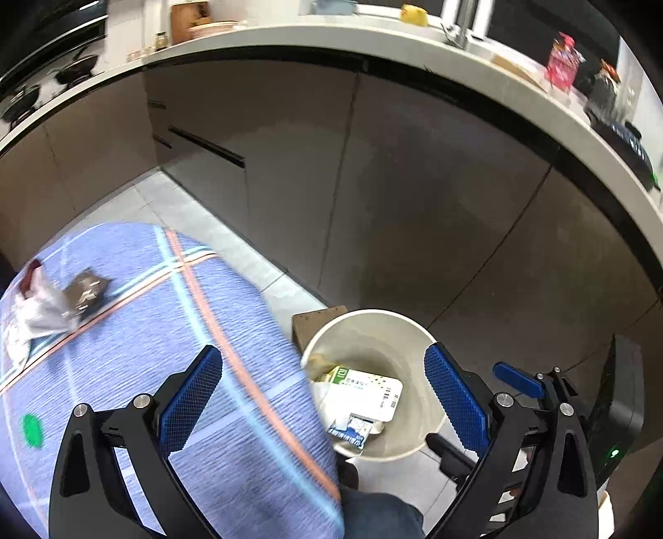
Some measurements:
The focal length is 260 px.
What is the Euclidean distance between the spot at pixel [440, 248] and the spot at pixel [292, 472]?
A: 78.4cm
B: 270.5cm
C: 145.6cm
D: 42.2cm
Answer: D
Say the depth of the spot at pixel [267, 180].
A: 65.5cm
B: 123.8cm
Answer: A
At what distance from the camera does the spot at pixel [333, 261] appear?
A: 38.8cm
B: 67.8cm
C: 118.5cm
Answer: B
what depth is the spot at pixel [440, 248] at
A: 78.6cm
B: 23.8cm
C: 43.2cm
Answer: C
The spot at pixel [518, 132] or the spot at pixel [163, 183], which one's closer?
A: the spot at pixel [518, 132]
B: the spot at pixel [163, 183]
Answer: A
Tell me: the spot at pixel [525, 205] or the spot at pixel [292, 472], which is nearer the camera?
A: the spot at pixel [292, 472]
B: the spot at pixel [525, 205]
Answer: A
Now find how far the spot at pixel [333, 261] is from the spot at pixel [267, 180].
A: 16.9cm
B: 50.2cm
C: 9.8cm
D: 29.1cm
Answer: D
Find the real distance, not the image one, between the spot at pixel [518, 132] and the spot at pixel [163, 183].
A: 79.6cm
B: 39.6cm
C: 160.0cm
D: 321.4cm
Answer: C
